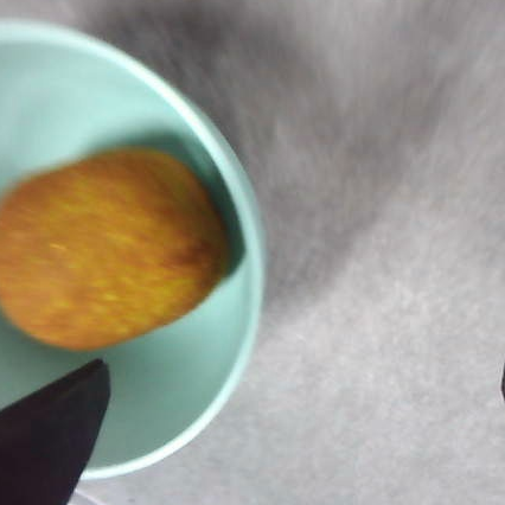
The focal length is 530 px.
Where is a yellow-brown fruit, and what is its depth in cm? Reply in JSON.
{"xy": [101, 247], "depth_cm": 14.5}
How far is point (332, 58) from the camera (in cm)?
16.4
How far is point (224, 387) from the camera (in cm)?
14.5
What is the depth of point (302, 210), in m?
0.176
